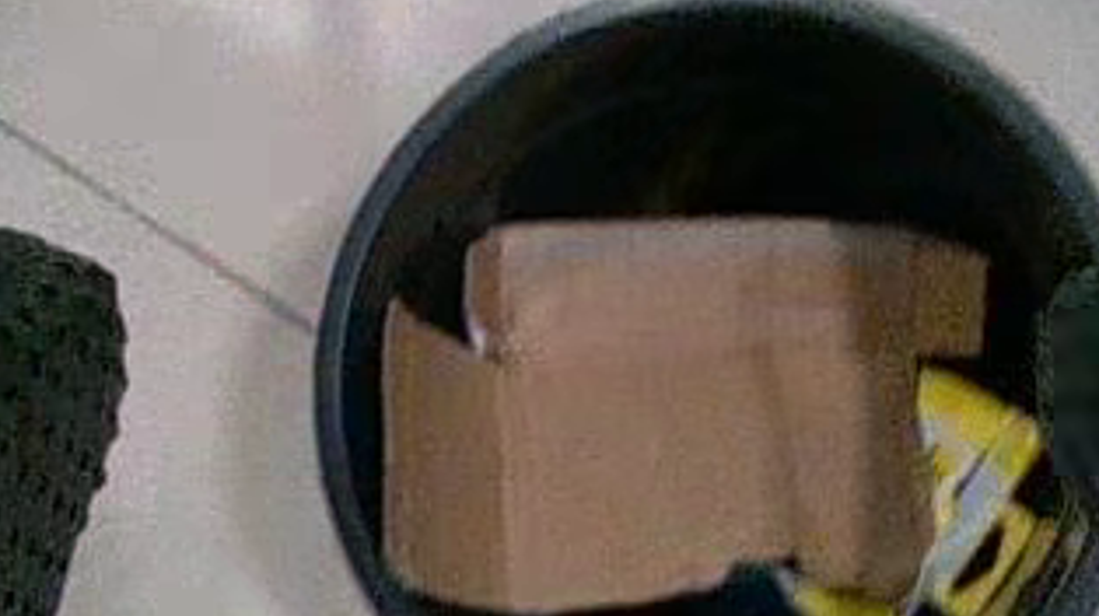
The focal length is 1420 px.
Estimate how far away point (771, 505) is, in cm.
50.4
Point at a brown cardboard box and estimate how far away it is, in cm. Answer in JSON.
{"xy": [677, 397], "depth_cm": 52.4}
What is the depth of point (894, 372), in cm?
53.3
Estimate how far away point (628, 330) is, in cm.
53.1
